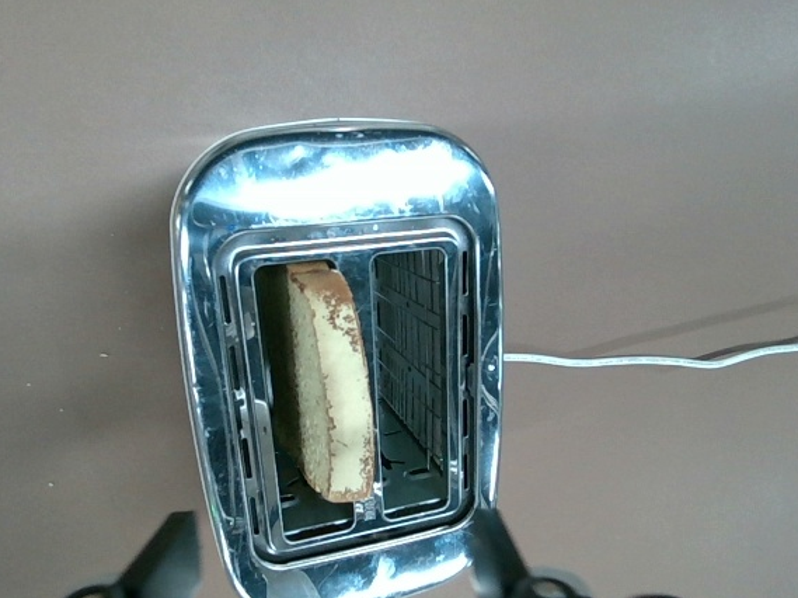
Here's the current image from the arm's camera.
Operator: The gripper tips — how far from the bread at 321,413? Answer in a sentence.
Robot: I estimate 71 millimetres.
